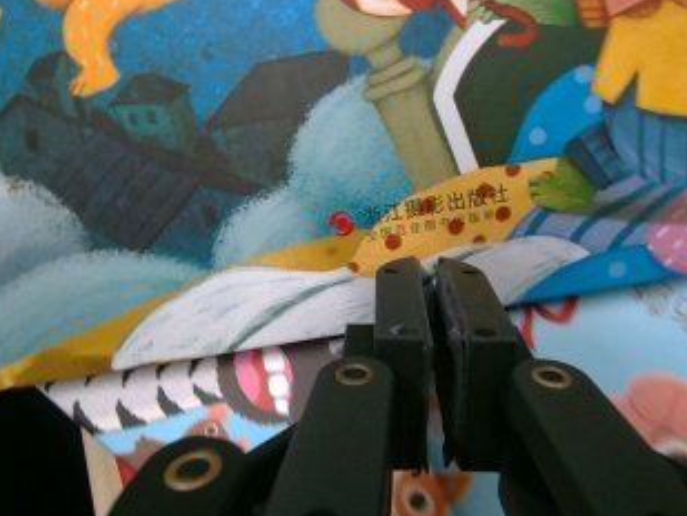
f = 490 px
Input: For this image, determine the depth of the book seen at x=185, y=161. [mm] Use a full sentence.
Output: Looking through the camera, the book seen at x=185, y=161 is about 109 mm away.
Input: How far away from the viewer does the spot at pixel x=623, y=114 sit in mm? Use a full sentence.
Output: The spot at pixel x=623, y=114 lies at roughly 98 mm from the camera.
Input: Give me the depth of the spot at pixel x=98, y=85. [mm] Use a full sentence.
Output: Measured from the camera, the spot at pixel x=98, y=85 is 107 mm away.
Input: Based on this photo, what's the distance between the book seen at x=185, y=161 and the spot at pixel x=370, y=90 in mm? Use a full sentence.
Output: As the crow flies, the book seen at x=185, y=161 to the spot at pixel x=370, y=90 is 43 mm.
Input: Say the depth of the spot at pixel x=85, y=203. [mm] Use a full sentence.
Output: The spot at pixel x=85, y=203 has a depth from the camera of 111 mm.
Input: What is the distance between the spot at pixel x=623, y=114 and the spot at pixel x=554, y=21, measured point to point in mm? Use a full sentence.
Output: A string stretched from the spot at pixel x=623, y=114 to the spot at pixel x=554, y=21 would measure 25 mm.
